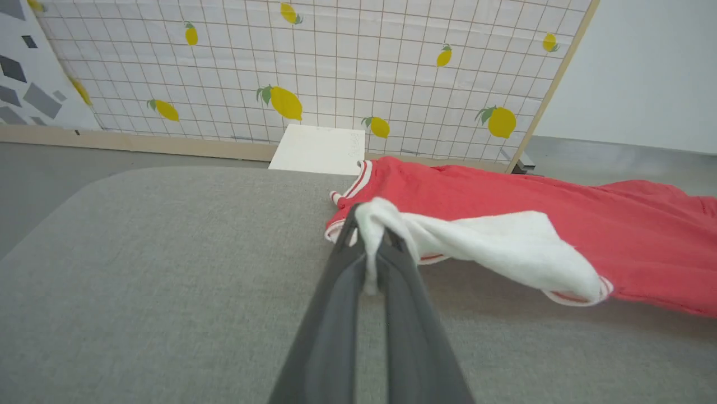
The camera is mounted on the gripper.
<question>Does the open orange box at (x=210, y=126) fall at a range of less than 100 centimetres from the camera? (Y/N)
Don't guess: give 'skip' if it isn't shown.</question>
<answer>skip</answer>
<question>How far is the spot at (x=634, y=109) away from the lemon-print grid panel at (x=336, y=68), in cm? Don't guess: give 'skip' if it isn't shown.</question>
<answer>102.9</answer>
